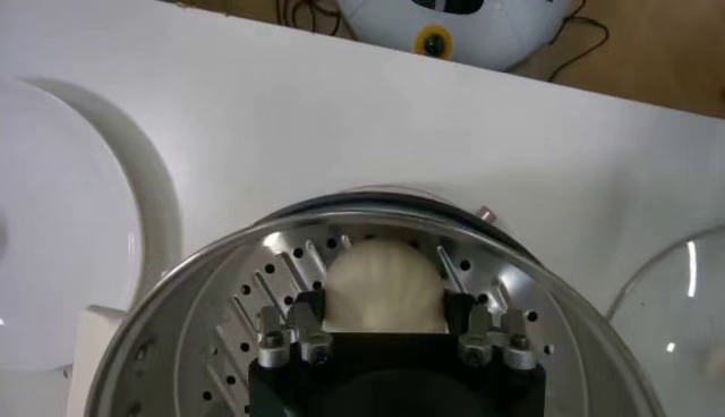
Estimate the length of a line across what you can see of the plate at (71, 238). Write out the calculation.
Real span ≈ 27.7 cm
Opposite edges: (71, 109), (71, 362)
Span in pixels = 362 − 109 = 253 px
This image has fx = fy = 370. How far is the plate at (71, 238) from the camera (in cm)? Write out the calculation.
Depth = focal length × real span / span in pixels = 370 × 27.7 / 253 = 40.5 cm
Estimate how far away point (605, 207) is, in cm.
36.3
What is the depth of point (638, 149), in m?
0.353
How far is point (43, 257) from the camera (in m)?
0.419
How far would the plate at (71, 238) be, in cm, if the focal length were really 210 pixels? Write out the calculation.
Depth = focal length × real span / span in pixels = 210 × 27.7 / 253 = 23.0 cm
